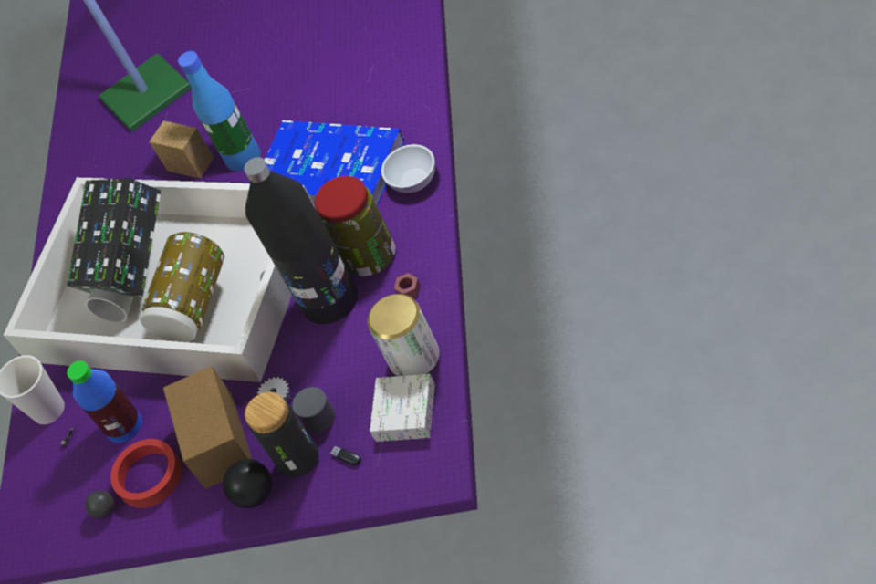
Question: How far into the scene is the surface at (811, 474), counting from the camera in metres? Use a full sentence.
Answer: The z-distance from the camera to the surface at (811, 474) is 2.92 meters.

Question: the bowl at (409, 168) further than 1 meter from cam
Yes or no?
Answer: Yes.

Question: Distance of the plug at (346, 455) from the lens in metres? Use a full sentence.
Answer: The z-distance from the camera to the plug at (346, 455) is 2.11 meters.

